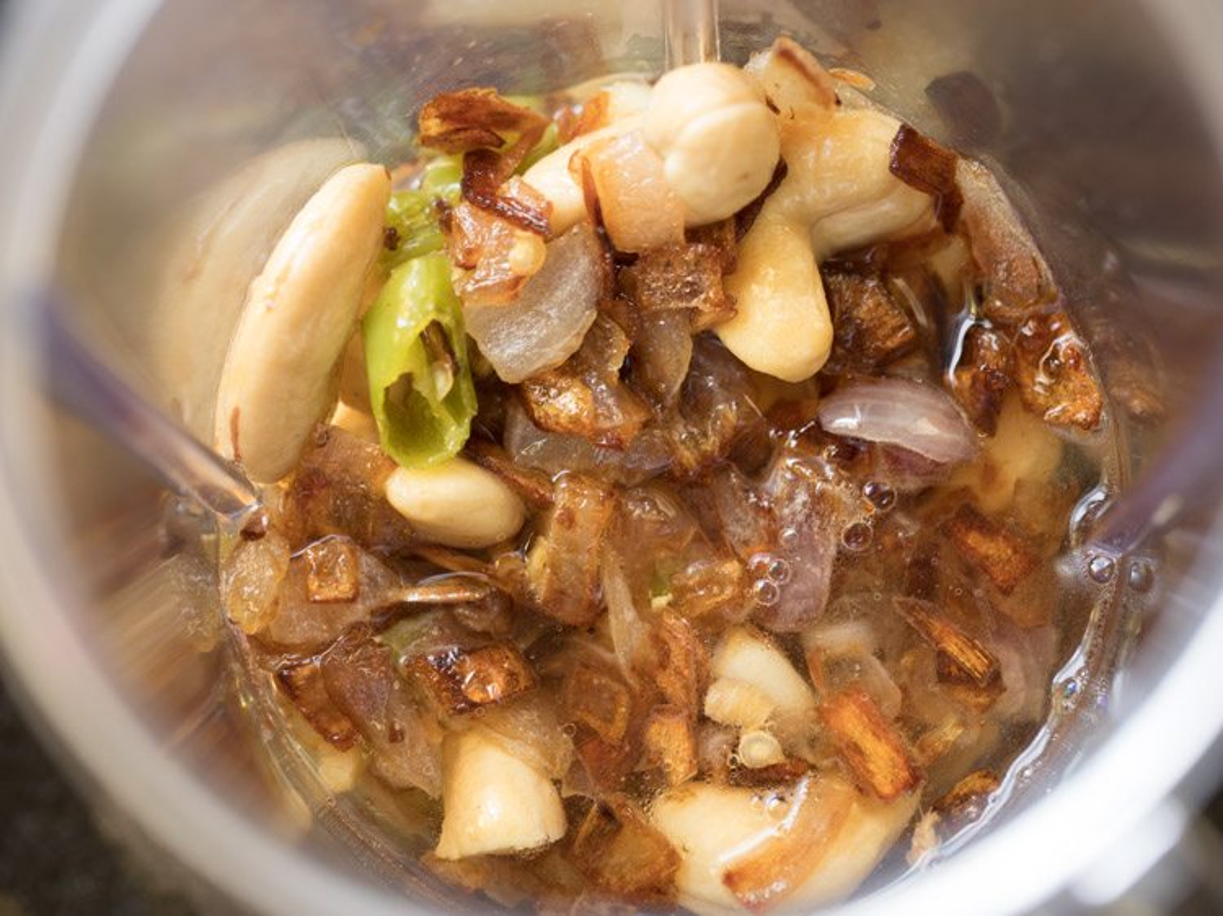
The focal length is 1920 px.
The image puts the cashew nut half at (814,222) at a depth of 15.2 centimetres.
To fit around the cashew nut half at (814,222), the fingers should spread 1.3 centimetres.
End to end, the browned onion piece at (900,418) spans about 1.3 centimetres.
